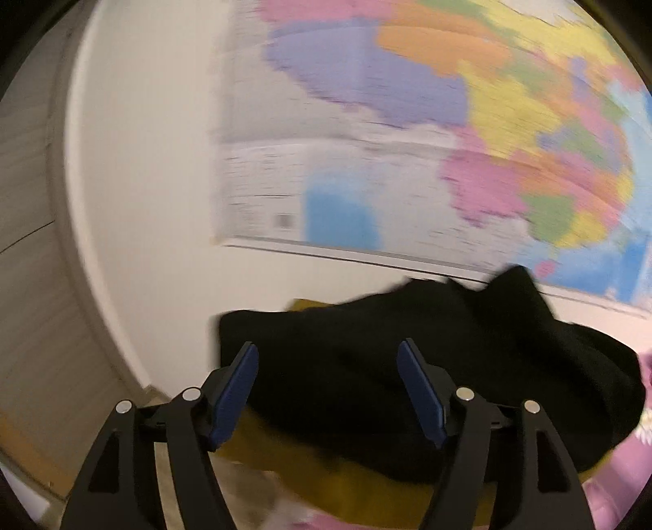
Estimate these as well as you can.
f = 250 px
Between pixel <334, 256> and pixel <257, 448>, the nearer to the camera turns out to be pixel <257, 448>.
Between pixel <137, 247> and pixel <346, 389>, the nearer to the camera turns out to be pixel <346, 389>.
Between pixel <497, 128> and pixel <166, 344>, the nearer to the camera turns out to be pixel <497, 128>.
